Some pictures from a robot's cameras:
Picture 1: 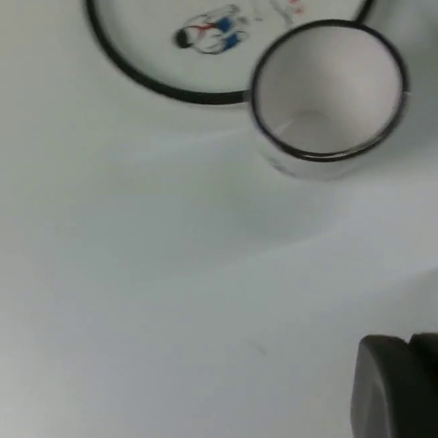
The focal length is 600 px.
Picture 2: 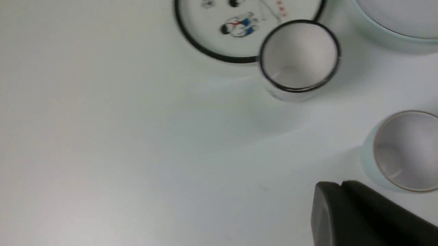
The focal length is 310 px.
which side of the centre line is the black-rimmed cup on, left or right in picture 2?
right

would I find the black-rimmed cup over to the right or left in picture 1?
right

